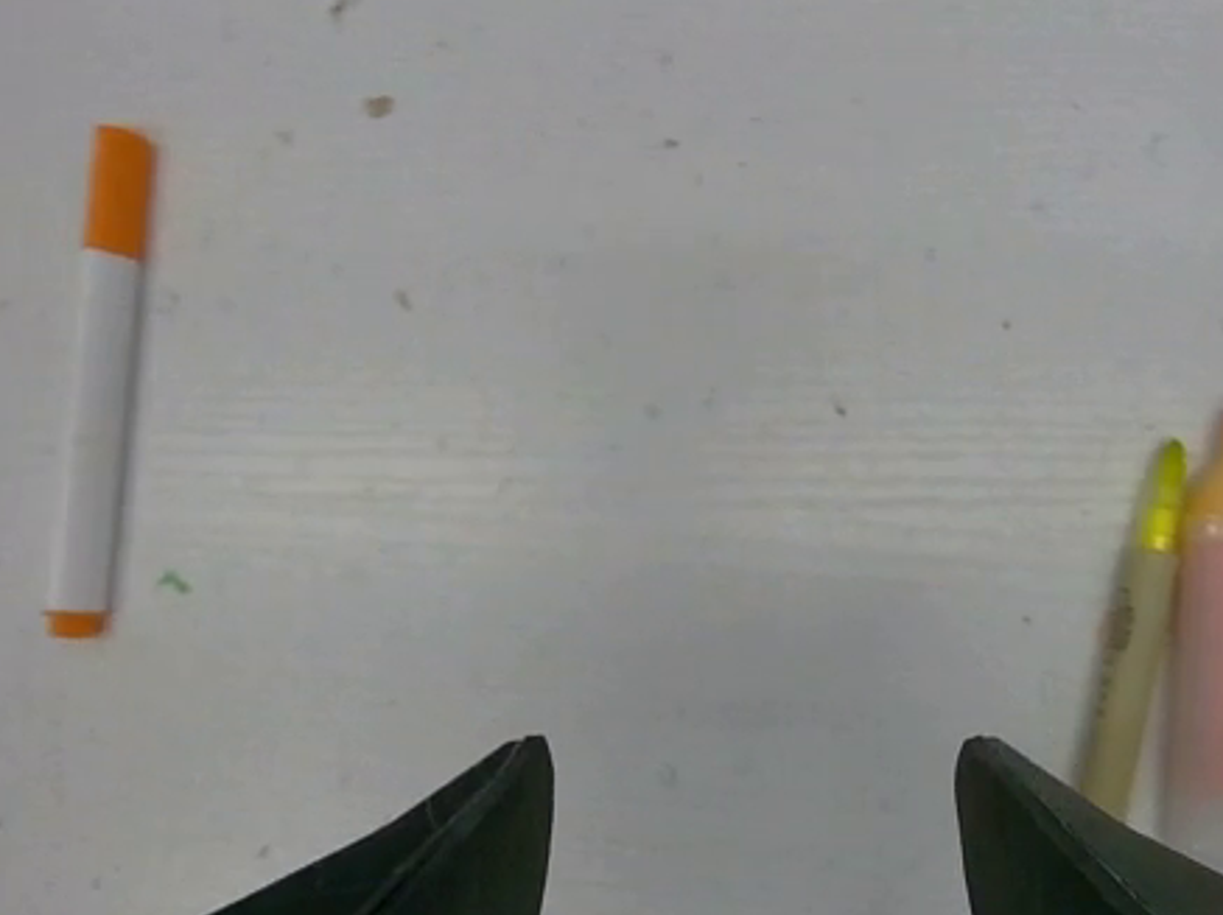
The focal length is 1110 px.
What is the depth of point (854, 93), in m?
0.254
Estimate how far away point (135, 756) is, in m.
0.267
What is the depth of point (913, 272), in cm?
25.3
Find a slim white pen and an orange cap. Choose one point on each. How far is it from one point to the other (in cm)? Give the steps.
Slim white pen: at (82, 577), depth: about 26.5 cm
Orange cap: at (118, 180), depth: about 26.0 cm
Offset across the image: about 9.5 cm
Depth offset = 26.5 - 26.0 = 0.5 cm
Distance = sqrt(offset across the image^2 + depth offset^2) = sqrt(9.5^2 + 0.5^2) = 9.5 cm
